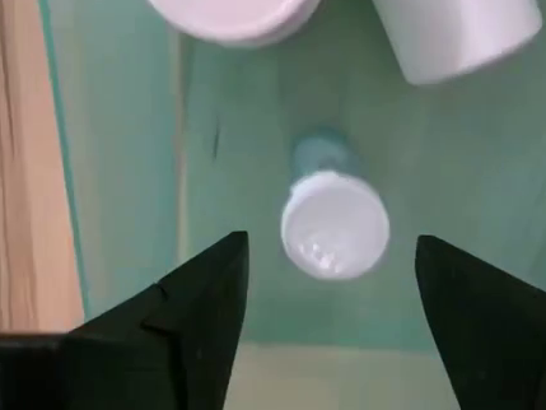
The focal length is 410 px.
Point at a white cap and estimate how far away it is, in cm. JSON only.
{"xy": [336, 232], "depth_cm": 9.6}
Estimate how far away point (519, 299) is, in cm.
7.1
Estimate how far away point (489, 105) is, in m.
0.15
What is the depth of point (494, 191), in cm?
16.5
